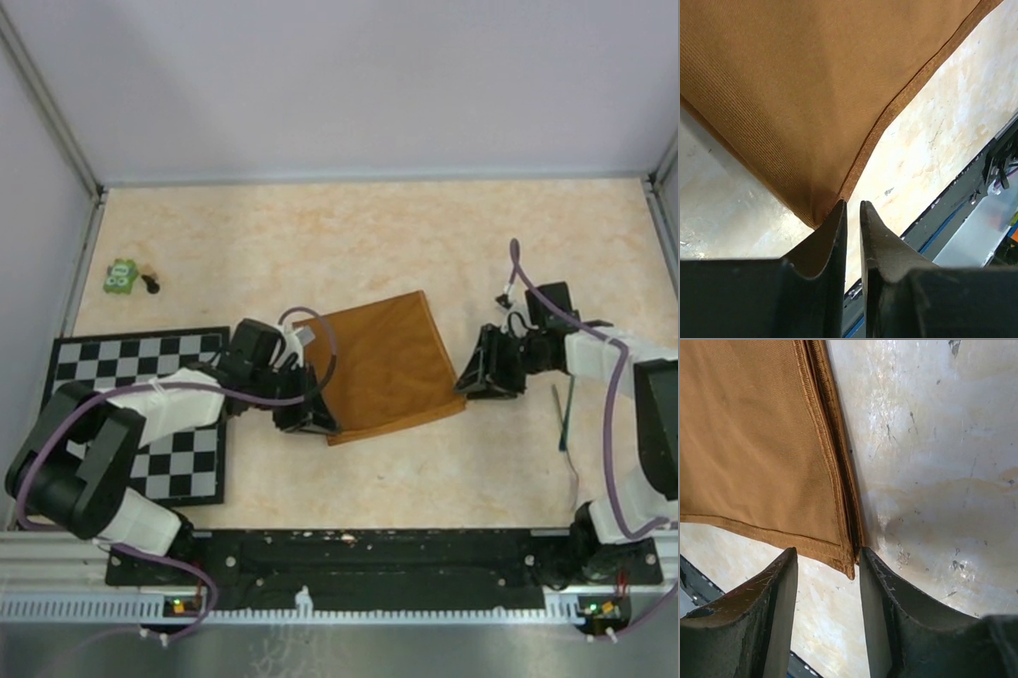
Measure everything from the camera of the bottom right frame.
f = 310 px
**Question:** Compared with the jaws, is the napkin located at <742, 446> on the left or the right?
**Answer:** Left.

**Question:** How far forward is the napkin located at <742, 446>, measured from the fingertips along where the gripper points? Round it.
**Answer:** 7 centimetres.

